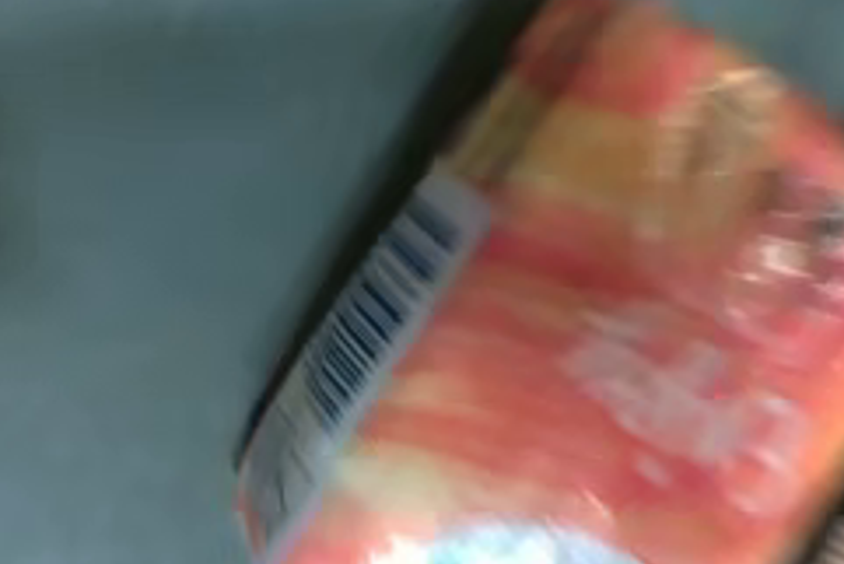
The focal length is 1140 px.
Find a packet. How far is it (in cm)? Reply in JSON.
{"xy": [586, 394], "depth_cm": 11.3}
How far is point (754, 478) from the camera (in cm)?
11.8
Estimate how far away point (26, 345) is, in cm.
12.6
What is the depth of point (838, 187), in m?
0.115
